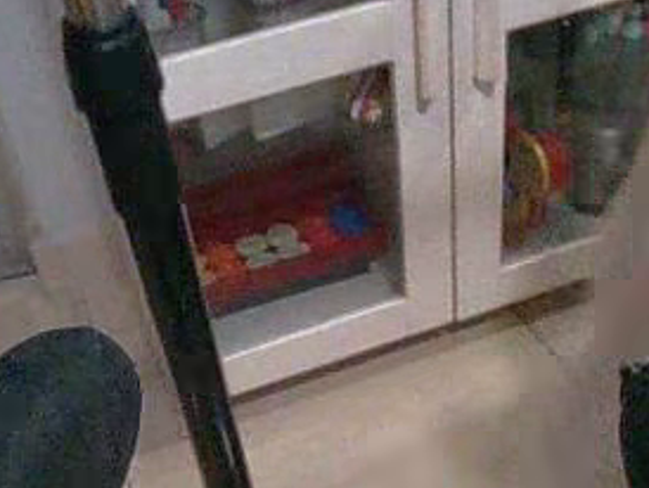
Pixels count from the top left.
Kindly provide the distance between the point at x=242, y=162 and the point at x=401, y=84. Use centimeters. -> 19.8 cm
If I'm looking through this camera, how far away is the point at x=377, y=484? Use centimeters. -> 103.6 cm
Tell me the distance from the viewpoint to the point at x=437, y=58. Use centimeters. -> 96.0 cm
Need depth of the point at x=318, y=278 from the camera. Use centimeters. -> 120.8 cm
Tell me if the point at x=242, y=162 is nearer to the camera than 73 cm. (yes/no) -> no
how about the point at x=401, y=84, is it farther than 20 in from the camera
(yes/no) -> yes
